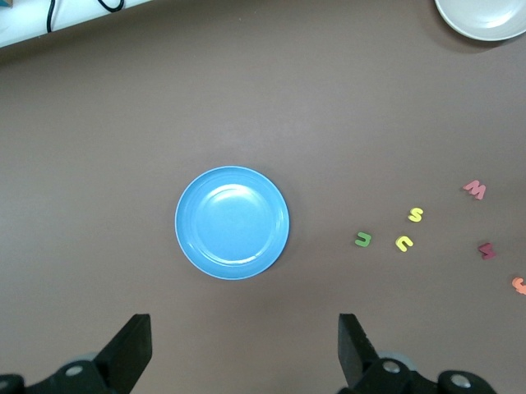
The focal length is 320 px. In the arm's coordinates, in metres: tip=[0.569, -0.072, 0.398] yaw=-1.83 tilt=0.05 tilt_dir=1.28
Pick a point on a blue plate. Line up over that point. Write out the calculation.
Blue plate: pixel (231, 213)
Spot straight below the gripper: (271, 216)
Offset right in the image: about -0.072 m
Offset up in the image: about 0.006 m
Image right, in the arm's axes = (cos(yaw), sin(yaw)) = (cos(-1.83), sin(-1.83)) = (-0.256, -0.967)
Image up, in the arm's axes = (-sin(yaw), cos(yaw)) = (0.967, -0.256)
Move = offset right * image right + offset up * image up = -0.072 * (-0.256, -0.967) + 0.006 * (0.967, -0.256) = (0.024, 0.068) m
New position = tip + move = (0.569, -0.072) + (0.024, 0.068) = (0.593, -0.004) m
Length of the move = sqrt(0.024^2 + 0.068^2) = 0.072 m
Lined up already (within 0.02 m)? 0.072 >= 0.02, so no
